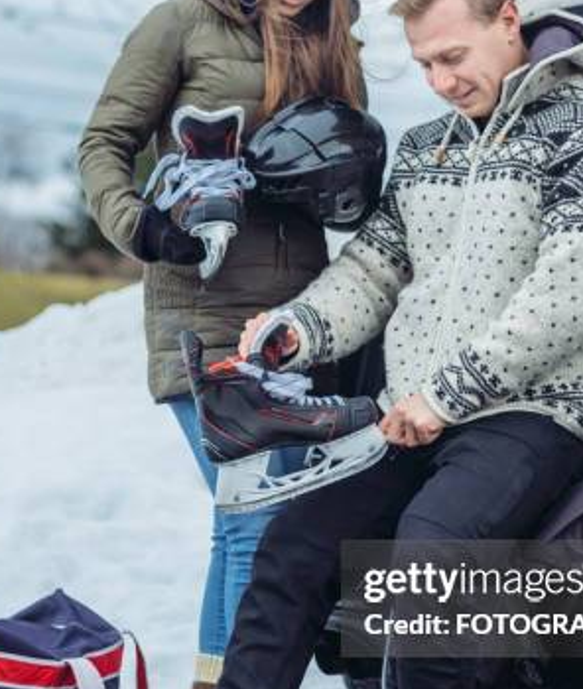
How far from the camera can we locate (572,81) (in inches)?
142

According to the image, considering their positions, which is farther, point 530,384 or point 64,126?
point 64,126

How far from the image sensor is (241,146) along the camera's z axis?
12.1ft

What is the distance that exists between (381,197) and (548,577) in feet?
2.87

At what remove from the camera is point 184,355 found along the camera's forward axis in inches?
142

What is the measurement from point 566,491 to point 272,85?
3.32ft

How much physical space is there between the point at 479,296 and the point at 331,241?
6084 millimetres

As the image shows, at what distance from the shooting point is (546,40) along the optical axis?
3.62m

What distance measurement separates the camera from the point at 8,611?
529 cm

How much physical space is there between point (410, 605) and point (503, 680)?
382 millimetres

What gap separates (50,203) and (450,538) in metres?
29.7

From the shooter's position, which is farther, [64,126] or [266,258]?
[64,126]

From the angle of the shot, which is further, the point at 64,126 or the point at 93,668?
the point at 64,126

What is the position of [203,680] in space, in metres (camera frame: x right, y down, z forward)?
(-0.18, 0.69, 3.80)

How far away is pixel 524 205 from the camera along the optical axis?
138 inches

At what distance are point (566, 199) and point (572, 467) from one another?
502 millimetres

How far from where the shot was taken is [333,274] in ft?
12.4

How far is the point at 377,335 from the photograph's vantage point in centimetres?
388

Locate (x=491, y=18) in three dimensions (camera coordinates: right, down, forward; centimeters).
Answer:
(39, -63, 358)

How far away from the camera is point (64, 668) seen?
3342 millimetres

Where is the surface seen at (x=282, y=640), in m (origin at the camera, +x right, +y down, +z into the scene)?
(-0.02, 0.55, 3.40)
